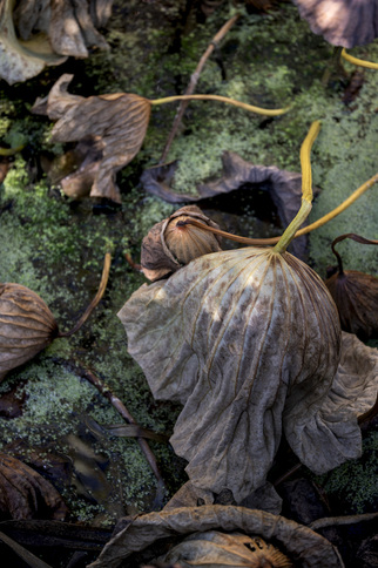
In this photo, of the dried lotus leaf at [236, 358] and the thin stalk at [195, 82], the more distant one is the thin stalk.
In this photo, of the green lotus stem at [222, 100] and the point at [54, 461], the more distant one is the green lotus stem at [222, 100].
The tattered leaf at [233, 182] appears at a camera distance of 97.4cm.
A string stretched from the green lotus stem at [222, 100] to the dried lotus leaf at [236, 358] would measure 35.0cm.
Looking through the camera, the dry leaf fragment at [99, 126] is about 96.7cm away.
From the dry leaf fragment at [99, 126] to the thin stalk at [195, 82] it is 13.5cm.
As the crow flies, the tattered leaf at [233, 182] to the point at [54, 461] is 34.5cm.
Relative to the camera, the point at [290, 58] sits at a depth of 107.2cm.
